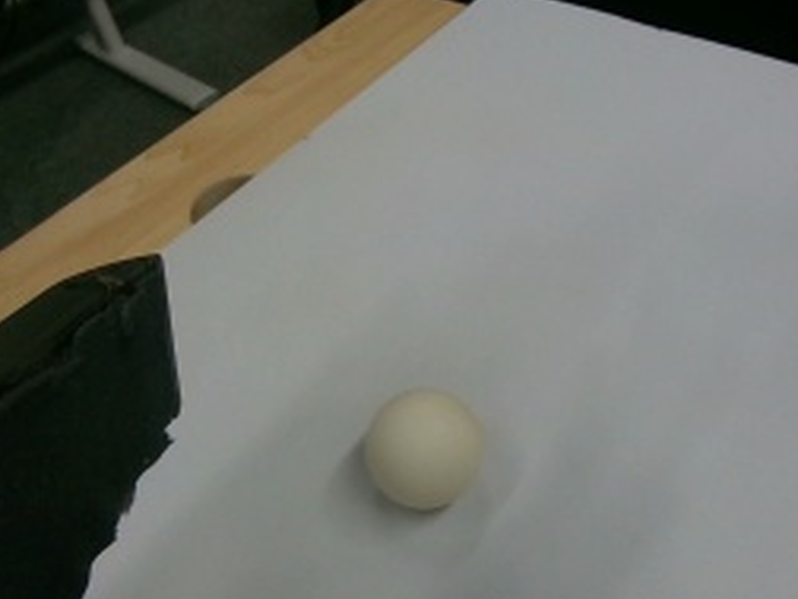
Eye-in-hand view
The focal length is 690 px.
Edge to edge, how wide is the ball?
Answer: 0.041 meters, roughly.
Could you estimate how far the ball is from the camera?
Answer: The camera is 0.218 meters from the ball.
